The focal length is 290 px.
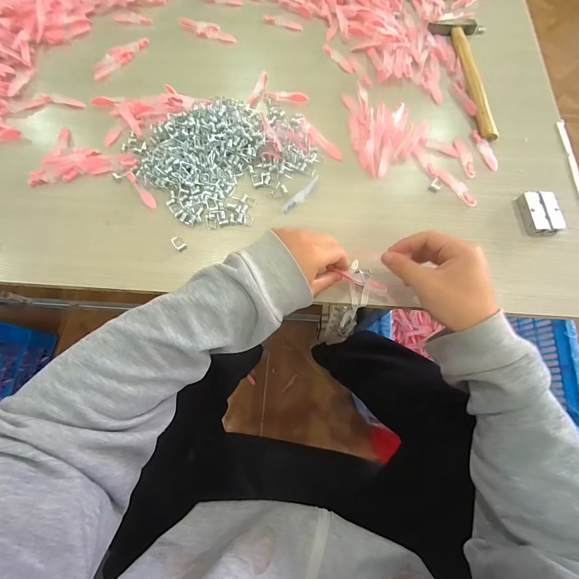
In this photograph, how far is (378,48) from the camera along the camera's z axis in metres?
0.545

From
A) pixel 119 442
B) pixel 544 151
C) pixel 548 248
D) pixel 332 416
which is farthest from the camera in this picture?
pixel 332 416

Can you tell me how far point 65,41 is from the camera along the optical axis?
0.584 metres

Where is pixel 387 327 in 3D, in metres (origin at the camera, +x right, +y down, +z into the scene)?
(0.247, 0.097, 0.741)

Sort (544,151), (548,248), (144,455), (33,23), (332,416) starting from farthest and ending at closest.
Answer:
1. (332,416)
2. (33,23)
3. (544,151)
4. (548,248)
5. (144,455)

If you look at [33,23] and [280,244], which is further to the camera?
[33,23]

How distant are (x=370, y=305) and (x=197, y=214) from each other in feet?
0.930

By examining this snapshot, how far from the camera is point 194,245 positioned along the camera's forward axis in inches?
16.63

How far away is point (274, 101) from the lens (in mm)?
510

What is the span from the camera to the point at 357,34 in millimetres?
562

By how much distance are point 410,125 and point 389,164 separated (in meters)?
0.086

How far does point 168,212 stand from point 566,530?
57.2 centimetres

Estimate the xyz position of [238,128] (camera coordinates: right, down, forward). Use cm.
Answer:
(-8.0, -25.1, 45.7)

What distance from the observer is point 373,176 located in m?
0.459

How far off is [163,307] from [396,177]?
0.386m

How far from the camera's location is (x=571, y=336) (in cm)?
74.1

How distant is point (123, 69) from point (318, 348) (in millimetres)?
730

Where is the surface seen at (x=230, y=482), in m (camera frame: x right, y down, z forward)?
(-0.096, 0.315, 0.478)

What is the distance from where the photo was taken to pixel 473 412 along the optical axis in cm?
32.9

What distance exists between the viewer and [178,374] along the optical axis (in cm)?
30.9

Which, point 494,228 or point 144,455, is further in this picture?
point 494,228

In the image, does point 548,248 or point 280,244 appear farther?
point 548,248

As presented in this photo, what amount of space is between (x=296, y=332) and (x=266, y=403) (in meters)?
0.280
